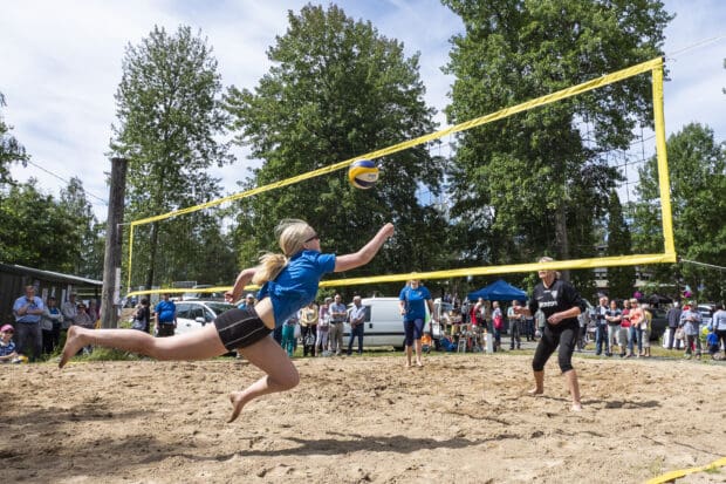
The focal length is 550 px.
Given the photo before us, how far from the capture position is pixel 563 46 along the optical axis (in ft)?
66.4

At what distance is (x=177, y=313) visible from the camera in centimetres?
1416

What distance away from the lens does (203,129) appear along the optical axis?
2502cm

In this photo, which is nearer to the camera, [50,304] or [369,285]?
[50,304]

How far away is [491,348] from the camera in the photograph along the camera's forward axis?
14.5 meters

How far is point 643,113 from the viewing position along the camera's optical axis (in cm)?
1457

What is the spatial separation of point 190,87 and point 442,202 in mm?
18879

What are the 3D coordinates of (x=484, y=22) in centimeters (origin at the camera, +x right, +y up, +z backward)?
(514, 929, -2323)

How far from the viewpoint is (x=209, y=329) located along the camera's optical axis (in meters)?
3.55

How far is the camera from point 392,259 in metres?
11.6

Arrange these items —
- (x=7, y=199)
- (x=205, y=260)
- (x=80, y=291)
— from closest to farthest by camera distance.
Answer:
(x=205, y=260) < (x=7, y=199) < (x=80, y=291)

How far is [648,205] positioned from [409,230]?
19.6 meters

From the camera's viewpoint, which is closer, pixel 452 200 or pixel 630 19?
pixel 452 200

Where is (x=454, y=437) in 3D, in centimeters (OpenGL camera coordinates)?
(67, -143, -401)

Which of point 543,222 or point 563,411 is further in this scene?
point 543,222

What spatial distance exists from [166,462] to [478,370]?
595cm

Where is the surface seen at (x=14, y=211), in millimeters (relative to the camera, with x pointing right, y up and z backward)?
(-16682, 1458, -26219)

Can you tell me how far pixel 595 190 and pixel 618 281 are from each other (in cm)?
1991

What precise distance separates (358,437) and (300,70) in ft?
74.8

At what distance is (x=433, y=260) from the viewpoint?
10.4m

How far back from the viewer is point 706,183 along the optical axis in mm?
32094

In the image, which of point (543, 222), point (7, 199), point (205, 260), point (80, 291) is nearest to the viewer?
point (543, 222)

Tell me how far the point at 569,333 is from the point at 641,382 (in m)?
2.44
